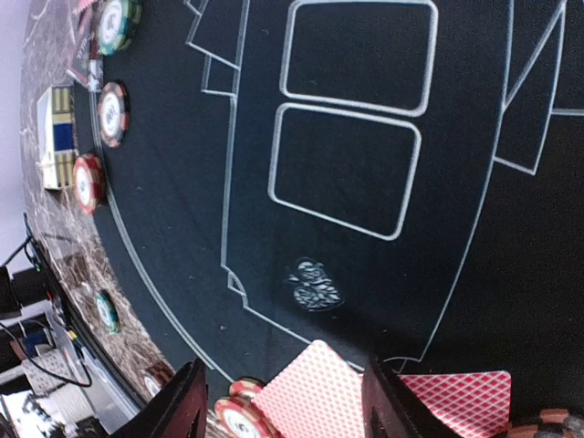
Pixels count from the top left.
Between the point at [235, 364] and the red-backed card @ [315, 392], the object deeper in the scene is the point at [235, 364].
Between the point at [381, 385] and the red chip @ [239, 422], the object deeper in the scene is the red chip @ [239, 422].
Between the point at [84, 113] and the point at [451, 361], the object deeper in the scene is the point at [84, 113].
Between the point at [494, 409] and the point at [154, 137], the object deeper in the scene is the point at [154, 137].
